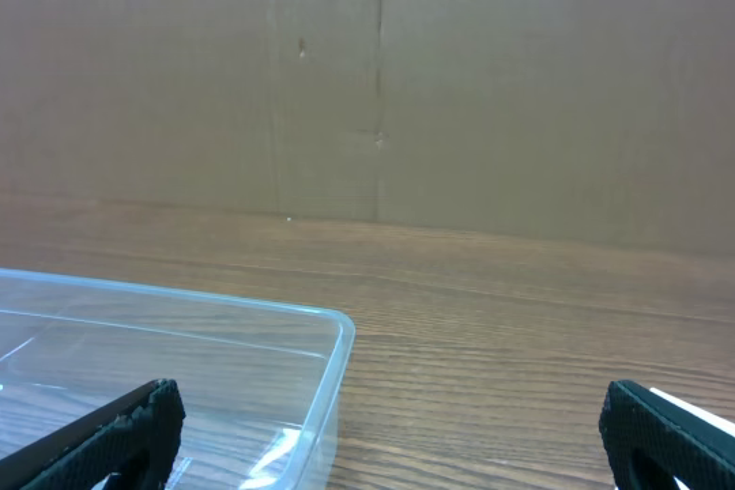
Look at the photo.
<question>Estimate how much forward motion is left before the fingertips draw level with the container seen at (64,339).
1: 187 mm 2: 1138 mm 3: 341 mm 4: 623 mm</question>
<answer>1</answer>
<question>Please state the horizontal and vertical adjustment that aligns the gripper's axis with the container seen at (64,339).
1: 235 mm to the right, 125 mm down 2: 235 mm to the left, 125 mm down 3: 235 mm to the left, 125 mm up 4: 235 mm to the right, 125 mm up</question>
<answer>2</answer>
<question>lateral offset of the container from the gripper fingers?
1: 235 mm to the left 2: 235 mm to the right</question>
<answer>1</answer>
